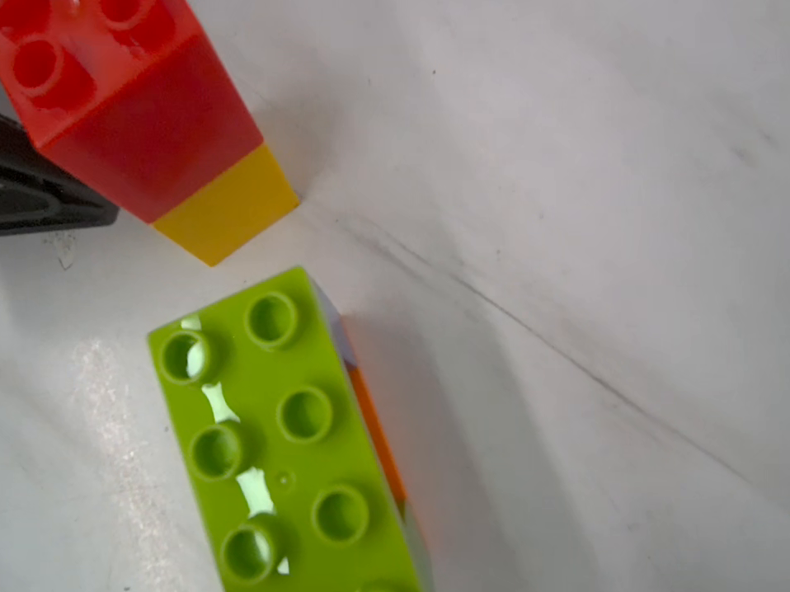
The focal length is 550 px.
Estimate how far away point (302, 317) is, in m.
0.098
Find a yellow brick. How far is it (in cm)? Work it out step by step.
Location: (250, 194)
Edge pixels: (181, 245), (282, 172)
Apparent size = √((282 - 181)² + (245 - 172)²) = 125 px
Actual size ≈ 3.1 cm
Depth = focal length × actual size / apparent size = 550 × 3.1 / 125 = 13.6 cm
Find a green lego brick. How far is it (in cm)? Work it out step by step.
Location: (310, 531)
Edge pixels: (202, 516), (378, 456)
Apparent size = √((378 - 202)² + (516 - 456)²) = 186 px
Actual size ≈ 3.2 cm
Depth = focal length × actual size / apparent size = 550 × 3.2 / 186 = 9.5 cm
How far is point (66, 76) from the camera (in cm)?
8.5
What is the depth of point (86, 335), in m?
0.166
